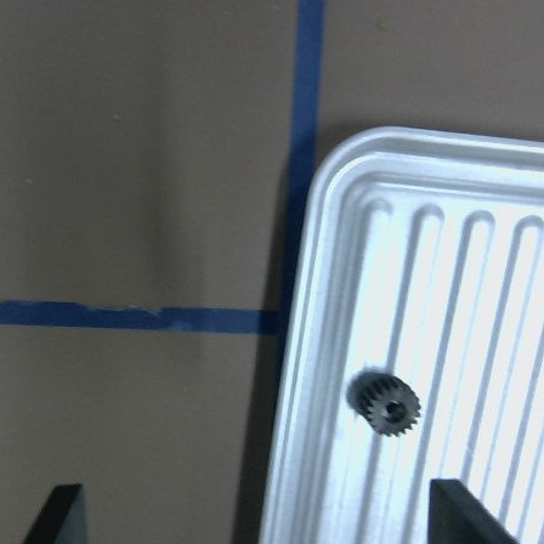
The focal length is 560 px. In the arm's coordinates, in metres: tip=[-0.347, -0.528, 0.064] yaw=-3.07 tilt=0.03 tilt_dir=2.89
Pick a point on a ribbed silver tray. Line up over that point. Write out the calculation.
Ribbed silver tray: at (447, 270)
Where the gripper would land: (236, 414)
Gap right in the picture ~ 0.082 m
Gap up in the picture ~ 0.056 m
Picture right, in the arm's axes = (cos(yaw), sin(yaw)) = (cos(-3.07), sin(-3.07)) = (-0.997, -0.072)
Picture up, in the arm's axes = (-sin(yaw), cos(yaw)) = (0.072, -0.997)
Move = gap right * picture right + gap up * picture up = 0.082 * (-0.997, -0.072) + 0.056 * (0.072, -0.997) = (-0.078, -0.062) m
New position = tip + move = (-0.347, -0.528) + (-0.078, -0.062) = (-0.425, -0.590) m
Distance to move = sqrt((-0.078)**2 + (-0.062)**2) = 0.100 m
Lined up to begin with (within 0.02 m)? 0.100 >= 0.02, so no
